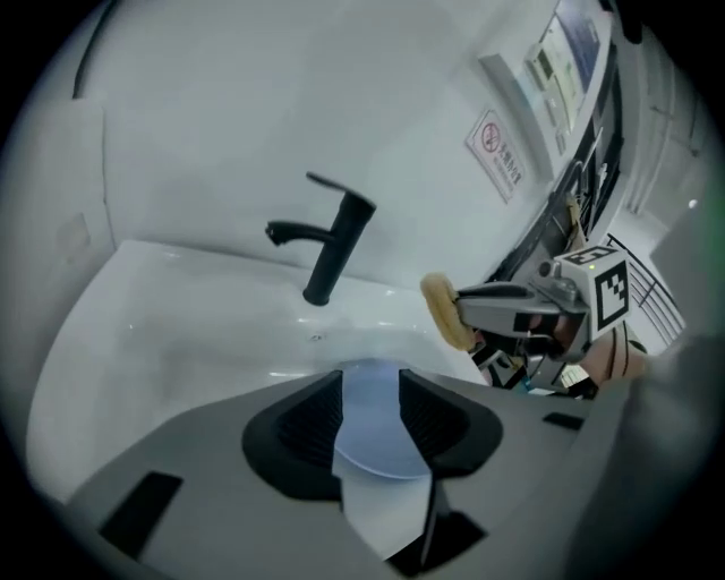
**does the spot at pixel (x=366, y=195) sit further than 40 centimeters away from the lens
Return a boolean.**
false

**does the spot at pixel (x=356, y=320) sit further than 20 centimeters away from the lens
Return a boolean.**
true

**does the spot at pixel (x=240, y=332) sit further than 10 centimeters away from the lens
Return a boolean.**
true

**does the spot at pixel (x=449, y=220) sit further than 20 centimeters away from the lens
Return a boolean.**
true

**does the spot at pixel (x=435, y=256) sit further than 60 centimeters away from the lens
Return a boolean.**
false

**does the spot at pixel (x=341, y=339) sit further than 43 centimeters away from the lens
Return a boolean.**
false

